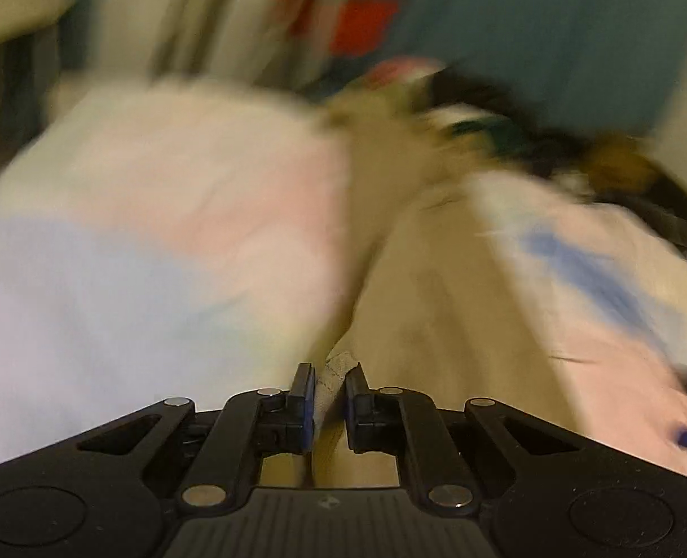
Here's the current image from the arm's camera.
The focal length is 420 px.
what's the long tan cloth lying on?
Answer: pastel multicoloured fabric
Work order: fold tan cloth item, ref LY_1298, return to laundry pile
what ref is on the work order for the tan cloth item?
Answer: The ref is LY_1298.
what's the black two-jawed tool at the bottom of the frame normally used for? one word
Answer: gripping
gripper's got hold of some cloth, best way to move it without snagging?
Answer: lift slowly, keep grip firm
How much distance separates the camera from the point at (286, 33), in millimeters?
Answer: 1029
